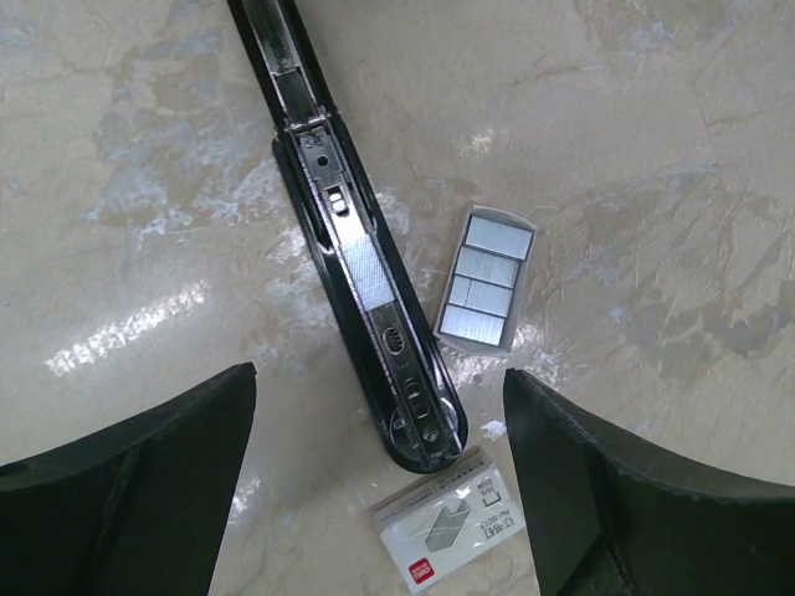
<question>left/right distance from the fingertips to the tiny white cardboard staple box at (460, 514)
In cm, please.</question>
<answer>3.0cm to the right</answer>
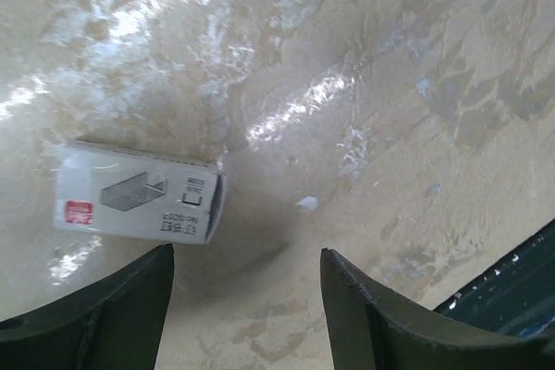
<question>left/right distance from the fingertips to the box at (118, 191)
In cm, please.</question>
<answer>4.6cm to the left</answer>
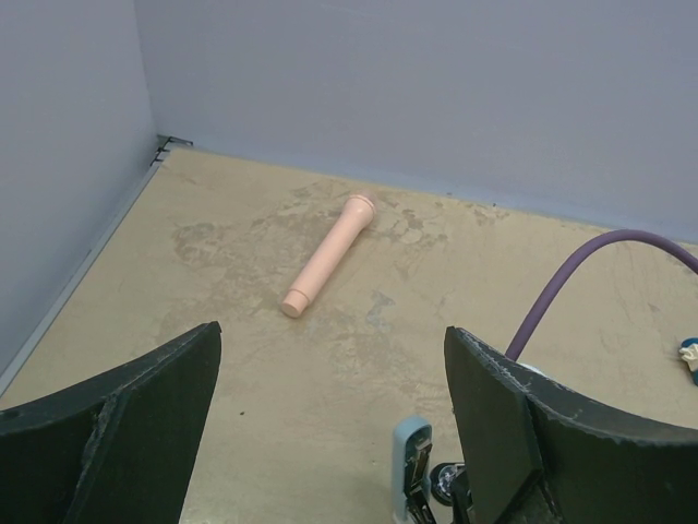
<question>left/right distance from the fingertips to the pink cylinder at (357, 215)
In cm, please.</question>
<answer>1.2cm to the right</answer>
